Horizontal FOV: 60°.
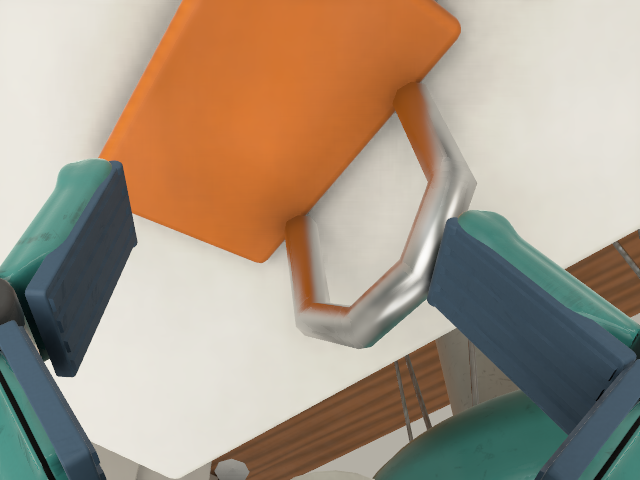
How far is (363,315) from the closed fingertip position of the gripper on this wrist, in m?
0.028

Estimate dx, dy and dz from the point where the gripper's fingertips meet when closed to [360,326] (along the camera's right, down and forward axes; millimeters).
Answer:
(12, 28, 5)

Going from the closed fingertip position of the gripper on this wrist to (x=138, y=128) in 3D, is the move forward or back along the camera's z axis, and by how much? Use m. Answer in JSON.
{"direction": "forward", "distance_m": 0.029}

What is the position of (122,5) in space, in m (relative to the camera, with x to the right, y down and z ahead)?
(-0.056, -0.067, 0.158)

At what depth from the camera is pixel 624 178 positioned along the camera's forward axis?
7.81 inches

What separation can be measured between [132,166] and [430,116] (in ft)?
0.302

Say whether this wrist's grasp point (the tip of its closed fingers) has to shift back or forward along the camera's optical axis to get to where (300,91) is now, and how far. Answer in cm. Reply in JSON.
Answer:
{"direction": "forward", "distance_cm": 2.7}

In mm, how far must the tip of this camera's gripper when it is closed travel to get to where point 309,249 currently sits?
48

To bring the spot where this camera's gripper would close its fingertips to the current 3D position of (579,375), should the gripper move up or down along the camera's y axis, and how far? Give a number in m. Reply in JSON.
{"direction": "down", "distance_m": 0.030}

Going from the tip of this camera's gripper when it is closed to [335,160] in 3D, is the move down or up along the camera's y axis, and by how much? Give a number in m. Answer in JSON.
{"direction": "up", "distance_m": 0.020}

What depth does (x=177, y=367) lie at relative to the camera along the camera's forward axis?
0.260 metres

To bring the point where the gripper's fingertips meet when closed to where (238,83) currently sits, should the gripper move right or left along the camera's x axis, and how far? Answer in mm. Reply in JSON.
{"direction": "left", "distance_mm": 22}

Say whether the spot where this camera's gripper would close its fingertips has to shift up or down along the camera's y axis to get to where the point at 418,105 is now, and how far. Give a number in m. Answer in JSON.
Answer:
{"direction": "up", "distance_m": 0.032}

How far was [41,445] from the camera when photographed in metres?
0.074

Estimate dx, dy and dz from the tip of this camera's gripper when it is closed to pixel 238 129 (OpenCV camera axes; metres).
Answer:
(-0.023, -0.028, 0.033)

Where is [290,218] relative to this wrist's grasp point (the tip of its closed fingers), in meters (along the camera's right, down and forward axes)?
(-0.009, -0.002, 0.060)

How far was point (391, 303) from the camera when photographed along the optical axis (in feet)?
0.447

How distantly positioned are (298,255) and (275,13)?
2.91 inches

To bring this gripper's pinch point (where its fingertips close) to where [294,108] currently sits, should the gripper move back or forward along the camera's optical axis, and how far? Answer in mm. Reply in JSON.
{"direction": "forward", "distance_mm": 30}

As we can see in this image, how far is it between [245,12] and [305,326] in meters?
0.088
